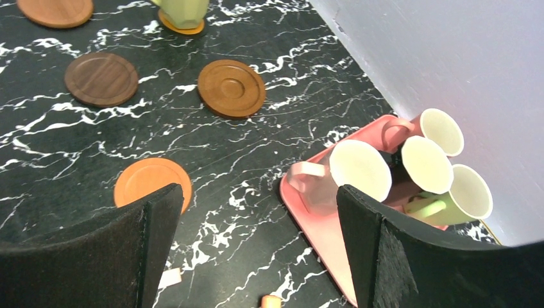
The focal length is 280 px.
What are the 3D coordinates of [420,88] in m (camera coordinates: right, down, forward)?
(0.284, -0.132, 0.530)

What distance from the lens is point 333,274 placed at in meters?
0.372

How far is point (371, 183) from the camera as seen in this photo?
0.333 meters

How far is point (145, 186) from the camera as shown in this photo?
345 millimetres

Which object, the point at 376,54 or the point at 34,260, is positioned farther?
the point at 376,54

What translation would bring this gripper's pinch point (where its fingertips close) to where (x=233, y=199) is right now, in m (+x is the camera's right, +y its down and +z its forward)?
(-0.045, 0.040, 0.232)

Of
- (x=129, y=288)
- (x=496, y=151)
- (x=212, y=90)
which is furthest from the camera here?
(x=496, y=151)

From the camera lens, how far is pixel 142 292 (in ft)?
0.338

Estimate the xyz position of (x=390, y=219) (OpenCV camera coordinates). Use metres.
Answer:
(0.039, 0.021, 0.092)

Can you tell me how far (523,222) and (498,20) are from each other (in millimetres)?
346

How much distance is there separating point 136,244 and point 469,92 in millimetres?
555

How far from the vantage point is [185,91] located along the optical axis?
1.390 feet

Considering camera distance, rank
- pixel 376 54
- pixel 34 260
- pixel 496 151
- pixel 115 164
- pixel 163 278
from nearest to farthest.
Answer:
pixel 34 260, pixel 163 278, pixel 115 164, pixel 496 151, pixel 376 54

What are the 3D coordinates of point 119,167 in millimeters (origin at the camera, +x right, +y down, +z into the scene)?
(-193, 13, 350)

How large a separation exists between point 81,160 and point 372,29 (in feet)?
1.813

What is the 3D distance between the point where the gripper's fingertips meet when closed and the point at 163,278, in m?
0.216

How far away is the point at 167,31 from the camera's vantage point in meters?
0.458

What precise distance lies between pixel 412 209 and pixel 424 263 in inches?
15.45

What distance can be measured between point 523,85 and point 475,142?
117 mm

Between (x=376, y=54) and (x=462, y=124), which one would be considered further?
(x=376, y=54)

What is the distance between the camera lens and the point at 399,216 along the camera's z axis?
9.6 cm

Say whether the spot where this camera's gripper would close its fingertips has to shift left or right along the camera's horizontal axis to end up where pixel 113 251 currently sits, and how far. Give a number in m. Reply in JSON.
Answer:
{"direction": "left", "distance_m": 0.041}

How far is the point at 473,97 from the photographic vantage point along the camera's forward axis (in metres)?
0.470

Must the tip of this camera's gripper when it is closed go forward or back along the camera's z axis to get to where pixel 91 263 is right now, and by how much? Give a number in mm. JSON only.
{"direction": "back", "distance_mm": 75}

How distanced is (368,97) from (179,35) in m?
0.369

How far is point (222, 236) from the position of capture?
1.171 ft

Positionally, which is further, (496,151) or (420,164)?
(496,151)
